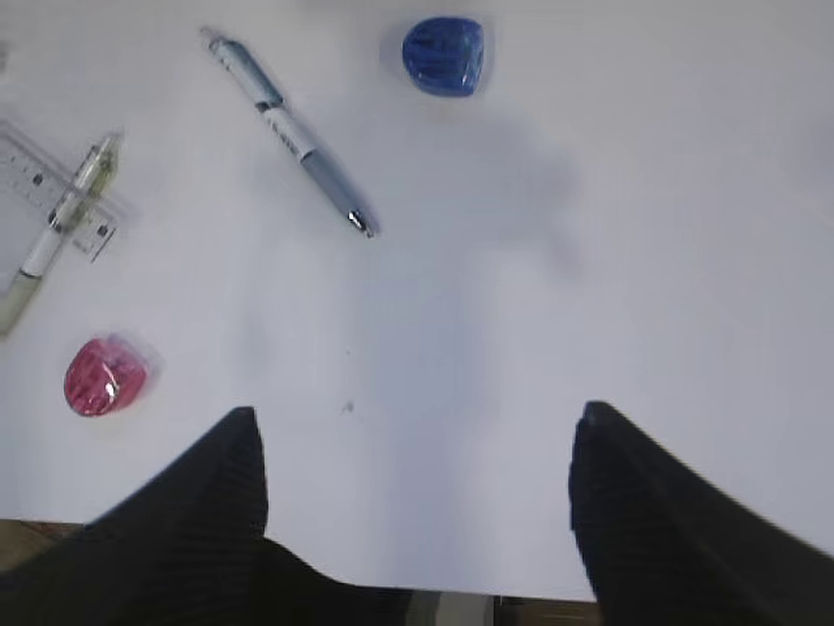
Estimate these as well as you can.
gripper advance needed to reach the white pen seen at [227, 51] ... 27.6cm
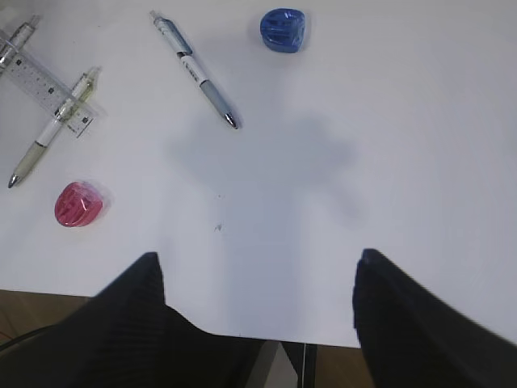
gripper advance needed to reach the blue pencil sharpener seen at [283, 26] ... 29.6cm
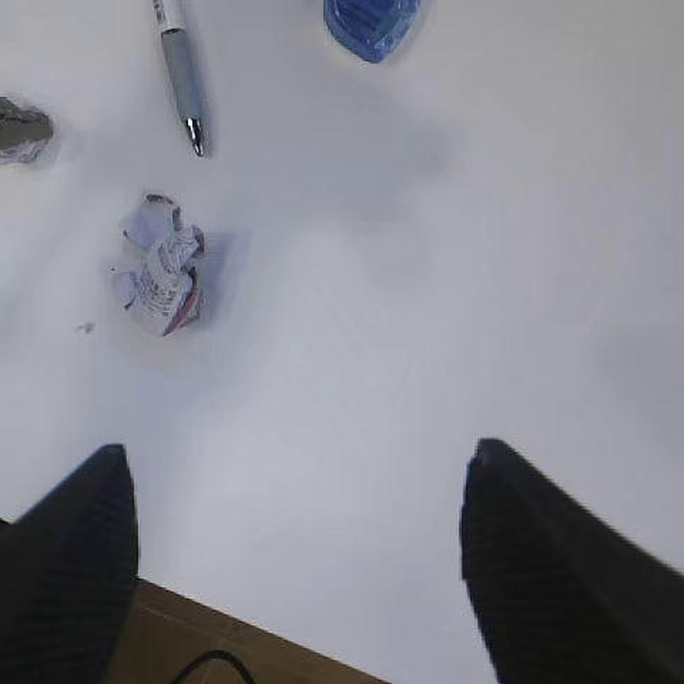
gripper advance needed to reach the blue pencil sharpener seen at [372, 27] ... 24.1cm
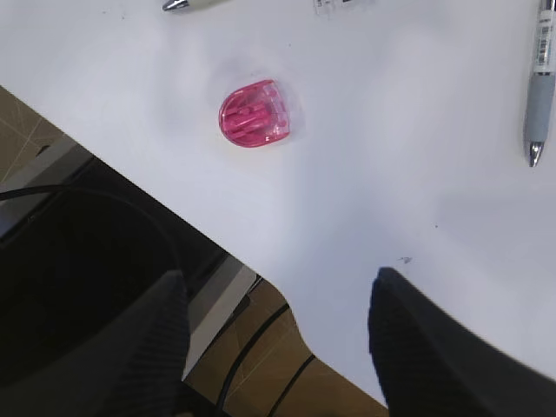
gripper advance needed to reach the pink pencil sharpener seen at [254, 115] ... 14.8cm
